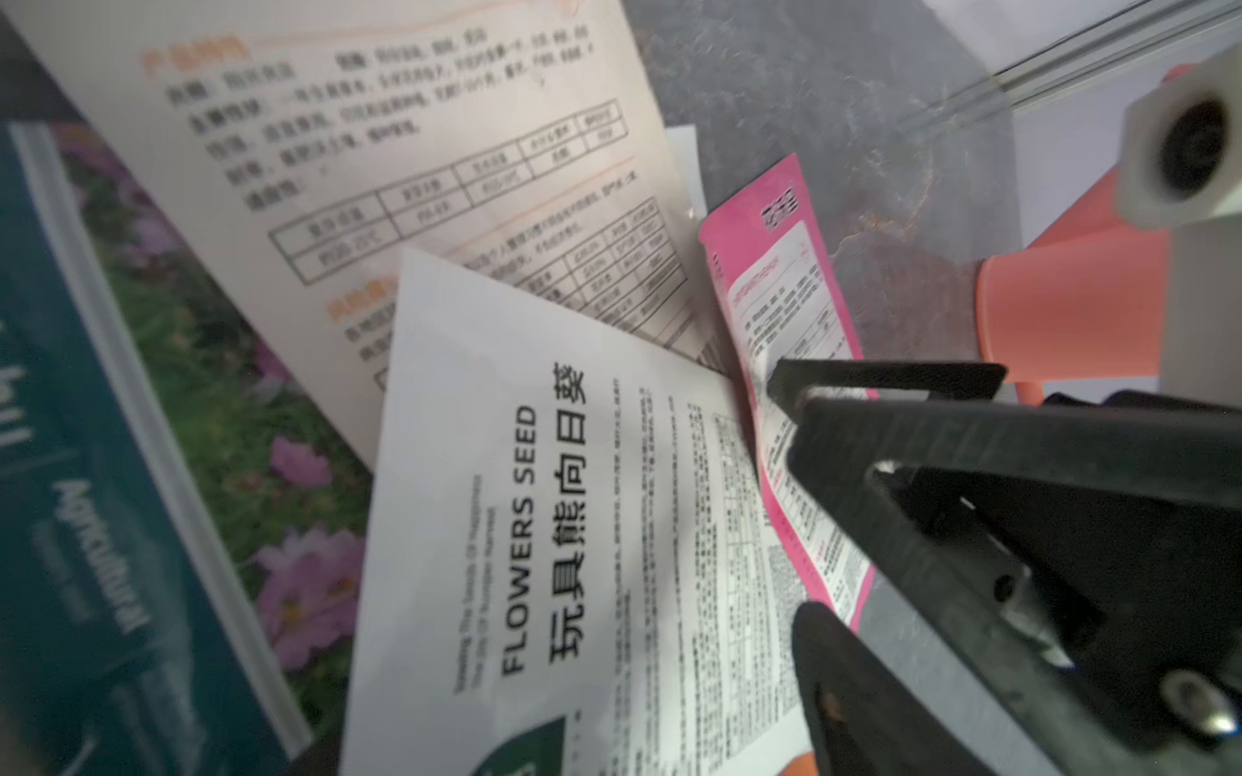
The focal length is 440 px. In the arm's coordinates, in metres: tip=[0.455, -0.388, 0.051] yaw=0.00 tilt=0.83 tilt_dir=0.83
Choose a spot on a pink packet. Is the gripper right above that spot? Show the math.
Pink packet: at (778, 292)
Where the gripper would land: (612, 620)
Offset right in the picture ≈ 0.085 m
Offset up in the picture ≈ 0.089 m
Picture right, in the arm's axes = (cos(yaw), sin(yaw)) = (cos(0.00), sin(0.00)) = (1.000, 0.000)
Picture up, in the arm's axes = (-sin(yaw), cos(yaw)) = (0.000, 1.000)
Move = offset right * picture right + offset up * picture up = 0.085 * (1.000, 0.000) + 0.089 * (0.000, 1.000) = (0.085, 0.089) m
New position = tip + move = (0.455, -0.388) + (0.085, 0.089) = (0.540, -0.299) m
Length of the move = sqrt(0.085^2 + 0.089^2) = 0.123 m
Lined up (within 0.02 m)? 0.123 >= 0.02, so no
